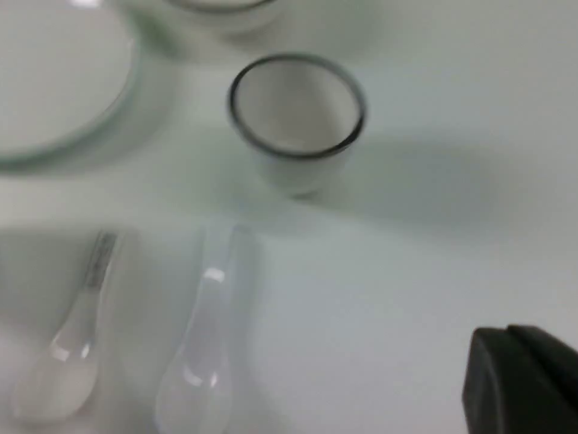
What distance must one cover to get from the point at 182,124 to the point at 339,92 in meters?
0.130

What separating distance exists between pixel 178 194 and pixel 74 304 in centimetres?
9.6

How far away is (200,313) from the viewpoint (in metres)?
0.335

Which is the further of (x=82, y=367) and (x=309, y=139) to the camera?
(x=309, y=139)

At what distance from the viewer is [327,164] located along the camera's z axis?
1.012 feet

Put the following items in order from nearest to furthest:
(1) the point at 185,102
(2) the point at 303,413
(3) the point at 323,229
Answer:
1. (2) the point at 303,413
2. (3) the point at 323,229
3. (1) the point at 185,102

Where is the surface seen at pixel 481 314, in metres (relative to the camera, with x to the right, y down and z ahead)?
(0.123, 0.062, 0.343)

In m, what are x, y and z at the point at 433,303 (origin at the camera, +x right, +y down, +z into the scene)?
(0.093, 0.055, 0.345)

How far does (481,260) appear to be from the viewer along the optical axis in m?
0.361

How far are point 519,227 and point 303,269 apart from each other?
0.155 m

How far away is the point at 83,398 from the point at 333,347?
0.144m

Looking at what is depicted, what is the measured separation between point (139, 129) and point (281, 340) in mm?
184

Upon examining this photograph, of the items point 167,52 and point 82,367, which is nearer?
point 82,367

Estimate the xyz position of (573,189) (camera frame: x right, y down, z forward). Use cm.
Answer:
(20.6, -2.0, 39.2)

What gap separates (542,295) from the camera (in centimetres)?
35.2

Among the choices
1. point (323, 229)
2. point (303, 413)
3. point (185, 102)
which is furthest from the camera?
point (185, 102)

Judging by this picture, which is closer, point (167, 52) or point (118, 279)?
point (118, 279)

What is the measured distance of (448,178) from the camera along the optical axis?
391 mm

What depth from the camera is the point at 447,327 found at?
0.339 m

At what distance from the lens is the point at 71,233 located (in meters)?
0.355

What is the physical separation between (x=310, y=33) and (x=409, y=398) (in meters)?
0.296

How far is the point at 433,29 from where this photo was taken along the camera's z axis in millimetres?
464

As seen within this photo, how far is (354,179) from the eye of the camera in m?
0.386
